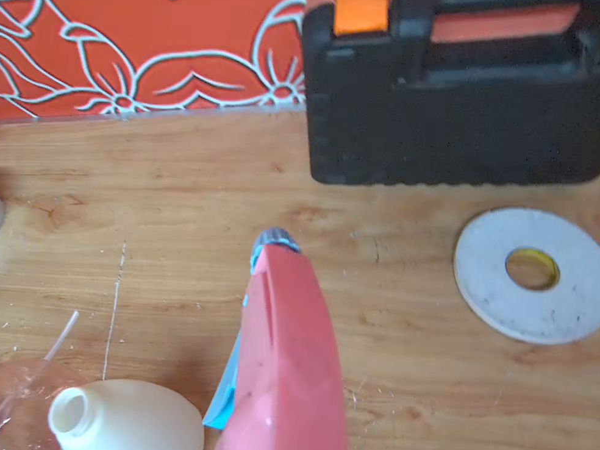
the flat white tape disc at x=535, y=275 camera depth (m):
0.401
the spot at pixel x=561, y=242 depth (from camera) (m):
0.411
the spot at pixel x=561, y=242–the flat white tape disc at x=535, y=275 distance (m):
0.038
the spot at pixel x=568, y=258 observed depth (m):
0.402
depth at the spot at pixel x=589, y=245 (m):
0.408
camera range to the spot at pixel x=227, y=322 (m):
0.391
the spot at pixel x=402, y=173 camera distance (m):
0.440
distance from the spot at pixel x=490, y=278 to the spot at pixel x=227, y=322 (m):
0.243
